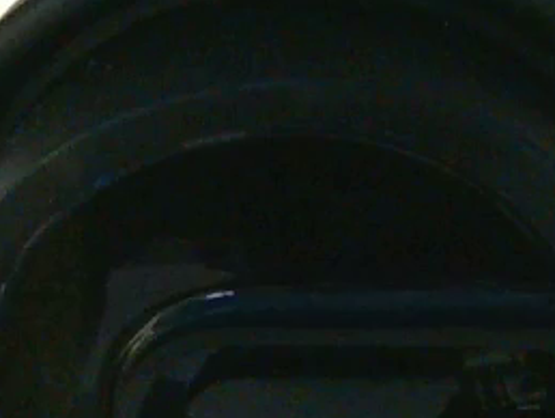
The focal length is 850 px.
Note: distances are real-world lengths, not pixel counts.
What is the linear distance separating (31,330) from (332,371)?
27 mm

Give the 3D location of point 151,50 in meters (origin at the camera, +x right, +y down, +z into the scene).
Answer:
(-0.011, -0.013, 0.070)

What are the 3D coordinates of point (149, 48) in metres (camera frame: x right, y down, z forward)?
(-0.011, -0.014, 0.071)

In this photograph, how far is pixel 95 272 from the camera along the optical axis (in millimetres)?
74

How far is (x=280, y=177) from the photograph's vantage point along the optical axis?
0.224 ft

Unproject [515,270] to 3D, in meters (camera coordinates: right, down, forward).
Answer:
(0.020, 0.005, 0.071)

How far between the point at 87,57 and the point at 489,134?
0.117 ft

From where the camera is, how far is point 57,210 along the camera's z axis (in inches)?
2.75

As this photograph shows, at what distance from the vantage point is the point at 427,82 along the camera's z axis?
0.212ft

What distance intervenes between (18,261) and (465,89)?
4.0 centimetres

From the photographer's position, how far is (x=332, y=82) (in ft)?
0.21

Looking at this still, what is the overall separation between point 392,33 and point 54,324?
39mm

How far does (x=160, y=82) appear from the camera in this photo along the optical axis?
0.219 feet

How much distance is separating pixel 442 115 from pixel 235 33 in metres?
0.02

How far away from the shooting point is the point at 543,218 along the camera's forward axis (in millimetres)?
67

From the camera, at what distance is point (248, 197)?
0.07 metres

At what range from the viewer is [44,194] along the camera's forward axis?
69 mm
